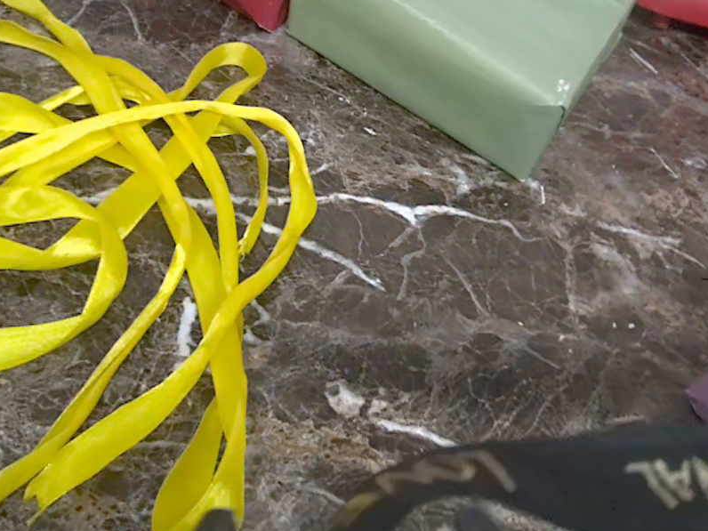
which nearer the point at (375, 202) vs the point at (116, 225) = point at (116, 225)
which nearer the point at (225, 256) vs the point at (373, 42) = point at (225, 256)
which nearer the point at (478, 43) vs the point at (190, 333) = point at (190, 333)
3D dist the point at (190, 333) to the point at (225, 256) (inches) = 1.3
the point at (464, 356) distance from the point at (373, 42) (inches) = 6.7
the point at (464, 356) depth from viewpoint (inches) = 10.9
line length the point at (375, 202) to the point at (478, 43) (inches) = 3.6
